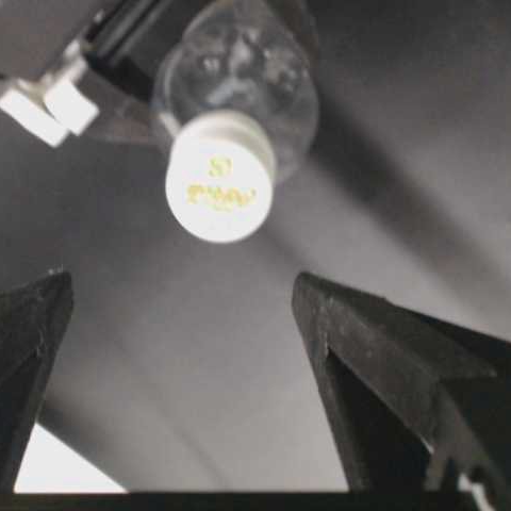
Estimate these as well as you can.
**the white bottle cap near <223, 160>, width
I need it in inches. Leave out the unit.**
1.2

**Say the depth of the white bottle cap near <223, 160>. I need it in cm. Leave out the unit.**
19.7

